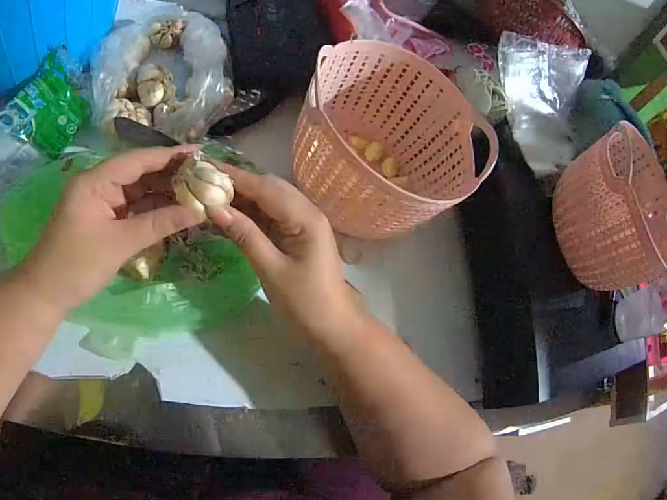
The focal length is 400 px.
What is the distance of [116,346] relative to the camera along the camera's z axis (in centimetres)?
28.7

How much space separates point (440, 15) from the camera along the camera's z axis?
1.450ft

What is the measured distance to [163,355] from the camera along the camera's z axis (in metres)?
0.299

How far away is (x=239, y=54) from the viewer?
1.385 feet

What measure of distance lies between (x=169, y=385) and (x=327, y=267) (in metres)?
0.161

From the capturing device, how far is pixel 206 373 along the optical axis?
1.015ft

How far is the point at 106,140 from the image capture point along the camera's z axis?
1.032ft

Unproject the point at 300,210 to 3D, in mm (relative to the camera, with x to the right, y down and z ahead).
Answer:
(-22, -27, 271)

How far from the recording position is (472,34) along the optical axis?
44.6 cm

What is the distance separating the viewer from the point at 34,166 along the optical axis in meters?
0.298

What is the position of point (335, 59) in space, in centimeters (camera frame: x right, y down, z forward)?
(0.9, -18.4, 36.1)

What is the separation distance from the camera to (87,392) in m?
0.268

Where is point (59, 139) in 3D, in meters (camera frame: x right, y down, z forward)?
(-0.260, -0.106, 0.308)
